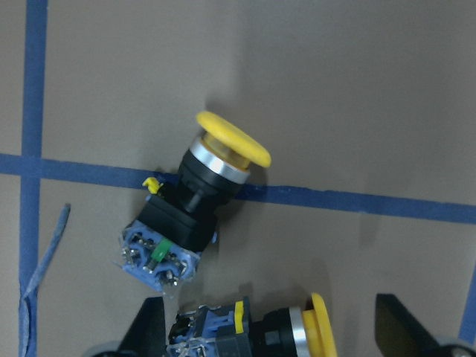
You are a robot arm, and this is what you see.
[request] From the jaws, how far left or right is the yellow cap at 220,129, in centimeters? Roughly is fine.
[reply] 2cm left.
